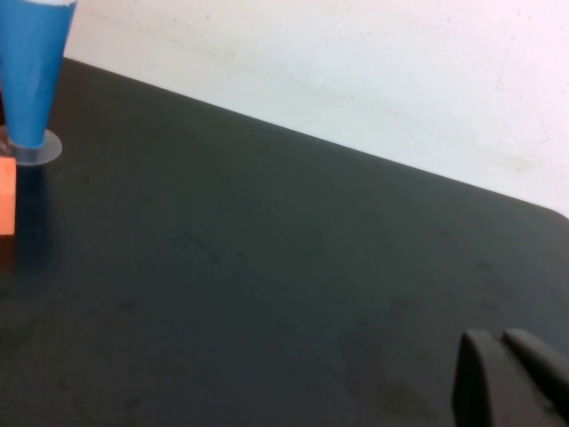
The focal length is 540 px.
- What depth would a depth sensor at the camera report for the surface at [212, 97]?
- ~57.2 cm
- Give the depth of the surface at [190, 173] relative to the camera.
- ~46.8 cm
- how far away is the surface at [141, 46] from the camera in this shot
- ~53.5 cm
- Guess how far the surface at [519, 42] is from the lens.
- ~54.0 cm
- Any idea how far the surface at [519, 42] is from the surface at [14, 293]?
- ~50.1 cm
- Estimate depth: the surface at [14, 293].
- ~32.0 cm
